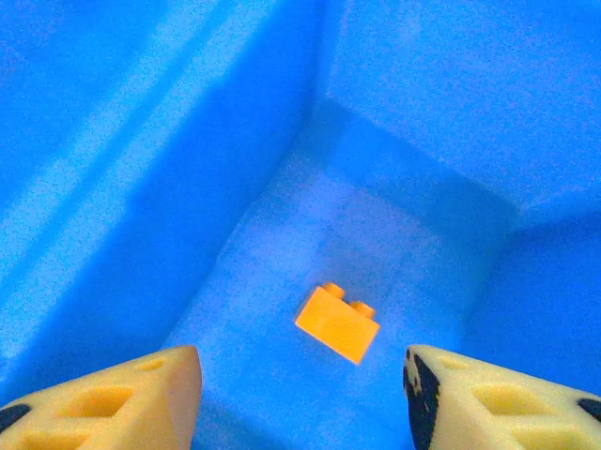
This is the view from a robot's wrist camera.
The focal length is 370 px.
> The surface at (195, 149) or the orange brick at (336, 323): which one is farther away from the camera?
orange brick at (336, 323)
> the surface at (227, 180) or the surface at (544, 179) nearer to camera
surface at (227, 180)
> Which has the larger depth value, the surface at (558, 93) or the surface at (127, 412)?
surface at (558, 93)
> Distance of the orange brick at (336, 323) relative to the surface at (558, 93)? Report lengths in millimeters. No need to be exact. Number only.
118
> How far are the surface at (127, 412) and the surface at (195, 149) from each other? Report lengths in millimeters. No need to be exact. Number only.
66
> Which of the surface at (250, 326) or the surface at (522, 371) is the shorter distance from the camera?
surface at (522, 371)
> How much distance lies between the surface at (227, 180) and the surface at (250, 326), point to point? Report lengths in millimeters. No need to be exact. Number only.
83
